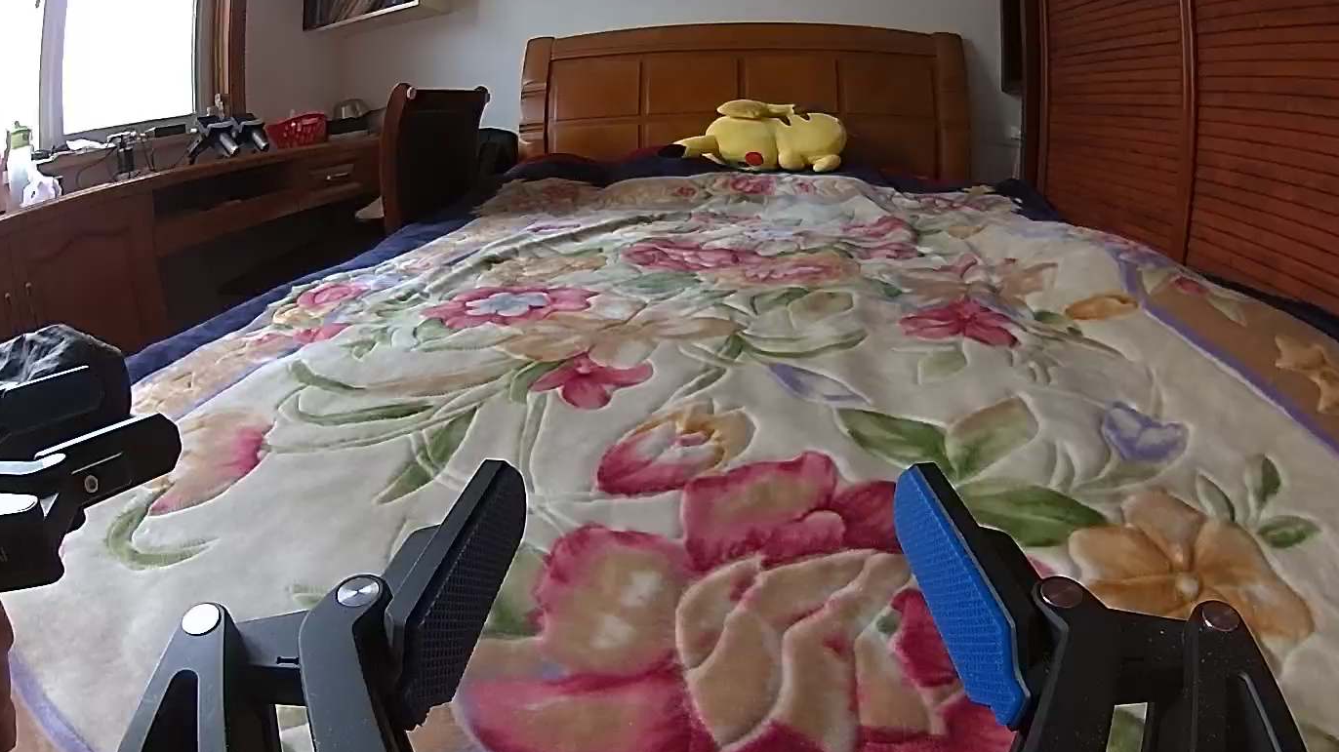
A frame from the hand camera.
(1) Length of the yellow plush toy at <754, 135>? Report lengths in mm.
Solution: Around 391 millimeters, longest side.
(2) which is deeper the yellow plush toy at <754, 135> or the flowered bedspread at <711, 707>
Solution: It's the yellow plush toy.
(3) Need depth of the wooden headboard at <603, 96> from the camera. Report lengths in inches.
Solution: 73.1 inches, roughly.
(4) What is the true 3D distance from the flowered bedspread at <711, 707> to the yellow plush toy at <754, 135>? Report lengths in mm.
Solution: 1604 millimeters or so.
